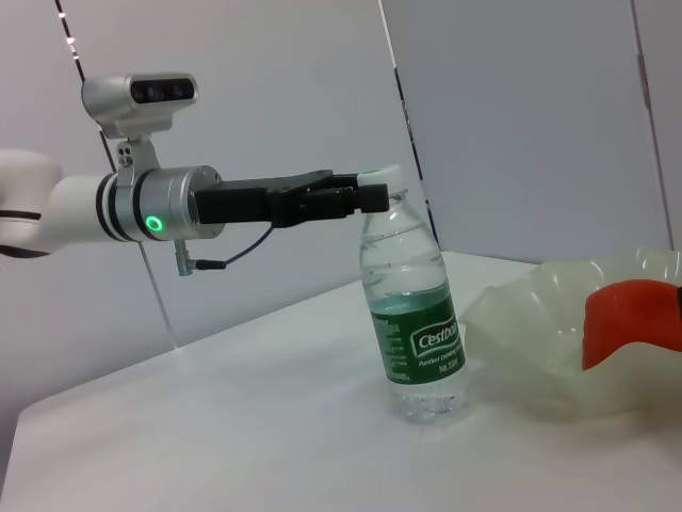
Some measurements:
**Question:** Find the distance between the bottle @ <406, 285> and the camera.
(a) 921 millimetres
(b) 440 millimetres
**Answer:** (b)

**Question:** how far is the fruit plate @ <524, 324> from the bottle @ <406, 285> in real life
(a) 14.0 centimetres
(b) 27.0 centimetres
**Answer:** (a)

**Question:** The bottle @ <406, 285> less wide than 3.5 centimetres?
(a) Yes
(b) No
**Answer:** (b)

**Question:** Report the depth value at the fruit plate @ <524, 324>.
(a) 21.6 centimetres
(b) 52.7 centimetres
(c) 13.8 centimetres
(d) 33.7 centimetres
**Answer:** (b)

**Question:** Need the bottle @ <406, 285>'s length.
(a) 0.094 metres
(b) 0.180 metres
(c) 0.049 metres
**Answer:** (b)

